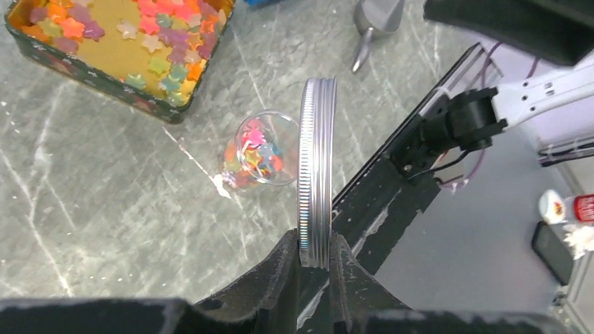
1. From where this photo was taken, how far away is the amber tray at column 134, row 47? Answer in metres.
0.412 m
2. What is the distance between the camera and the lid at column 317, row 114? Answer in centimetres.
12.6 cm
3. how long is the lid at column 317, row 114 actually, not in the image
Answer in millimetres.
71 mm
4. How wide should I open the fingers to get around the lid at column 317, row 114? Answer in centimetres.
1.1 cm
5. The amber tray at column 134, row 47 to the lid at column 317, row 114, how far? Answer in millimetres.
394 mm
